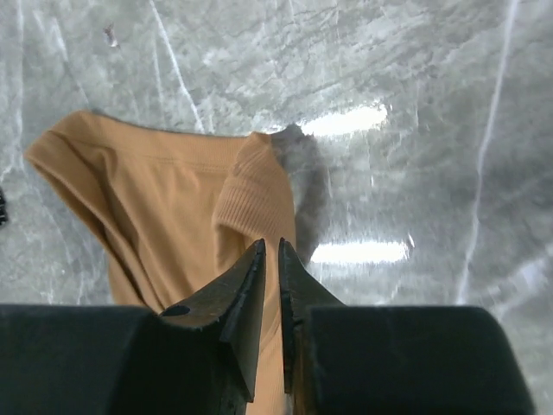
The surface at (352,132) has a depth from the camera of one hundred eighty millimetres.
When the surface at (318,93) and the surface at (33,181) are compared by camera distance, the farther is the surface at (33,181).
The actual distance between the surface at (33,181) and the surface at (352,132) is close to three hundred twenty-nine millimetres.
Of the pair the surface at (97,266) and the surface at (430,158), the one farther out is the surface at (97,266).
The distance separating the surface at (318,93) and the surface at (97,266) is roughly two hundred seventy-five millimetres.
The distance between the lens and the surface at (192,35) is two hundred eight millimetres.
